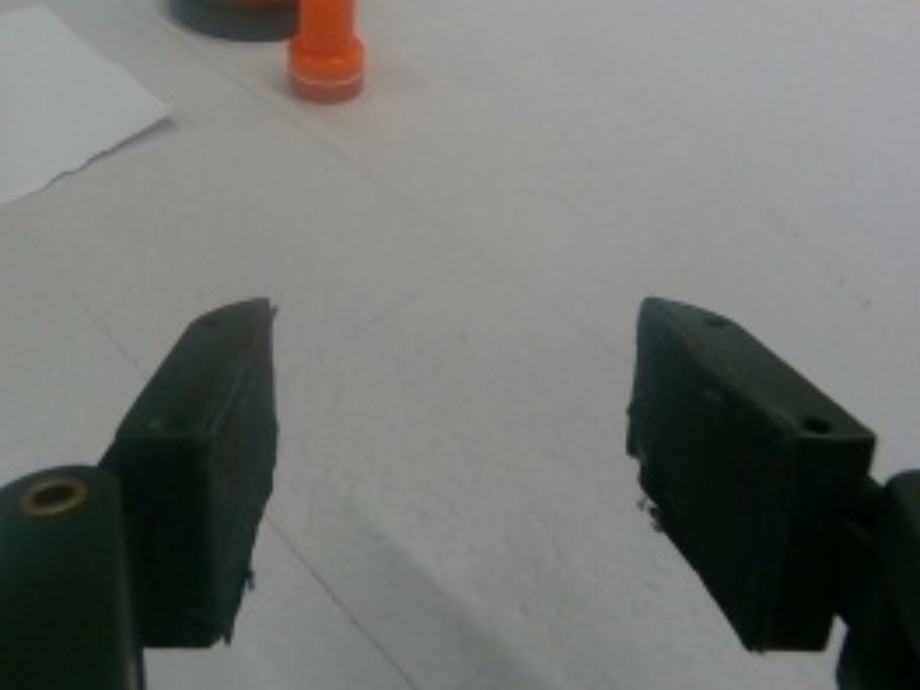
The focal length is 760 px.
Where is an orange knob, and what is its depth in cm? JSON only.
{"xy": [330, 54], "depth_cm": 24.9}
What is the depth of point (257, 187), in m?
0.23
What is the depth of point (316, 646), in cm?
13.7
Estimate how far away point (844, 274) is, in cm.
21.7
